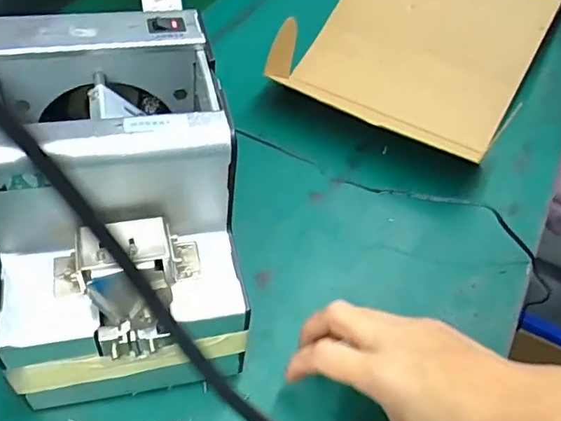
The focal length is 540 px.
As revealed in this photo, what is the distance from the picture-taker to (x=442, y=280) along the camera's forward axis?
1.322ft

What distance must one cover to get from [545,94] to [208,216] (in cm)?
40.1

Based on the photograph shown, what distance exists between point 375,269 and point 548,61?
0.348 metres

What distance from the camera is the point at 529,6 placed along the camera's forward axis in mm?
525

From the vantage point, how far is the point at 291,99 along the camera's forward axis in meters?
0.492

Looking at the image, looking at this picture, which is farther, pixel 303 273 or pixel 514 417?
pixel 303 273

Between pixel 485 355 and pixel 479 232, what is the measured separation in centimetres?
15.5

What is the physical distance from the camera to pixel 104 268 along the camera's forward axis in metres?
0.255

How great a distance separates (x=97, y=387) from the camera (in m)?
0.307

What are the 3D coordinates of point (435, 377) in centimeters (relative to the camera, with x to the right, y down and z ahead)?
(7.5, 8.2, 26.5)

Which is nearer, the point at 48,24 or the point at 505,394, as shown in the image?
the point at 505,394

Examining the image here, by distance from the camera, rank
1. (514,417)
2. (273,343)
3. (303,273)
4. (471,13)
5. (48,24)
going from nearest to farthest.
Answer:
(514,417) < (48,24) < (273,343) < (303,273) < (471,13)

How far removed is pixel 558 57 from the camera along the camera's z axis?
0.602m

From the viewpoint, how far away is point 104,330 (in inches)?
10.20

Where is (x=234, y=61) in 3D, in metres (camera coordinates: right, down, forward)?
(-0.044, -0.139, 0.515)

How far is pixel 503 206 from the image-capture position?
0.449 meters

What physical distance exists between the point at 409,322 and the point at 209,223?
127mm

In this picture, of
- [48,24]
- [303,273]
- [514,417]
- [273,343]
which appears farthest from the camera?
[303,273]

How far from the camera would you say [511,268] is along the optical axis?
16.01 inches

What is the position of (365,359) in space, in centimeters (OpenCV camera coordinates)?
(4.4, 7.8, 28.2)

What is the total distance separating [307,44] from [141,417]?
1.284 feet

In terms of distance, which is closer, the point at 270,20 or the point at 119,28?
the point at 119,28

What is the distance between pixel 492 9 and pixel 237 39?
244mm
